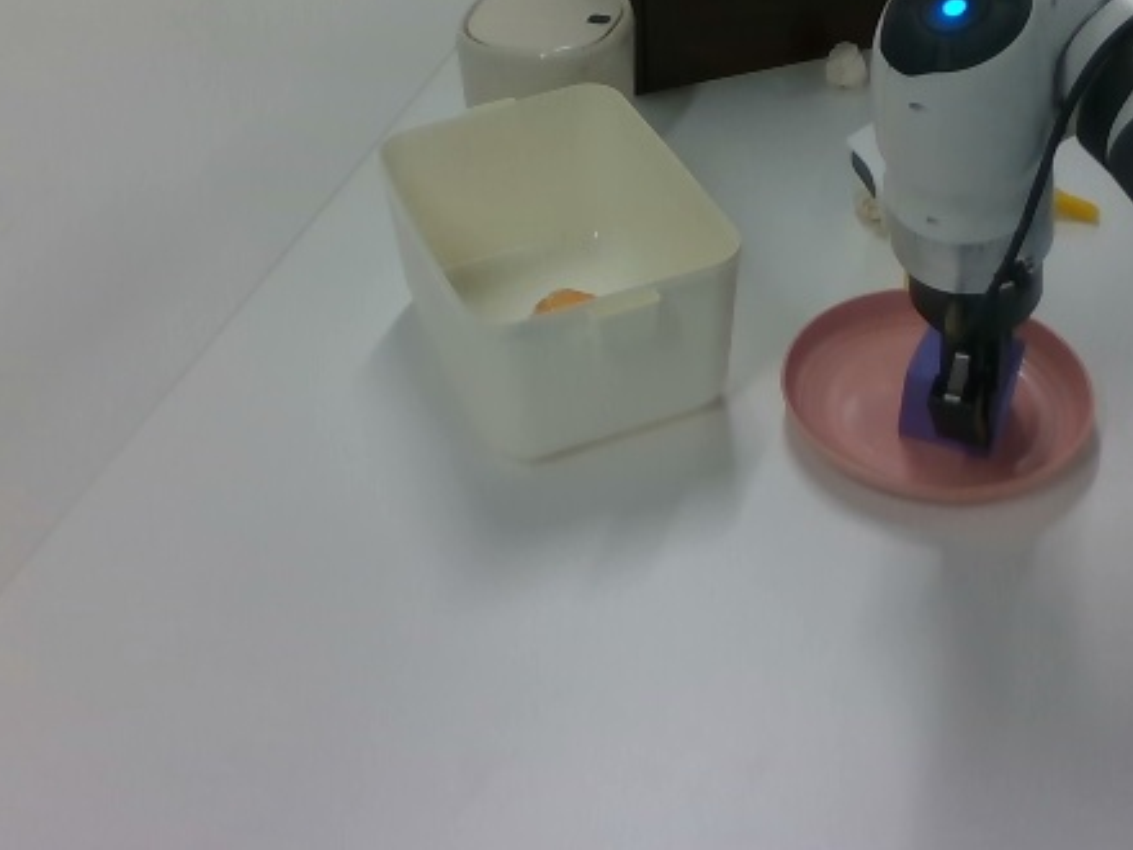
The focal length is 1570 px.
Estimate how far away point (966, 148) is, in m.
0.74
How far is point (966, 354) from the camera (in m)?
0.89
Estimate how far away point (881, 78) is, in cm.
74.7
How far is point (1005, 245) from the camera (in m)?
0.81
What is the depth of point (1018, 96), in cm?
72.9
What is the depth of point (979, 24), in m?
0.72
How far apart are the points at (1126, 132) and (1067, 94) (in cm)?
4.2
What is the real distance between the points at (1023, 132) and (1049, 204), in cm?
7.9
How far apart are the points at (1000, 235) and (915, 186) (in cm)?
5.6
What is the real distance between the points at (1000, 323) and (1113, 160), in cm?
15.0
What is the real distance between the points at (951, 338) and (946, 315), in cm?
2.2
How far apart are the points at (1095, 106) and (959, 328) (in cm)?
17.4
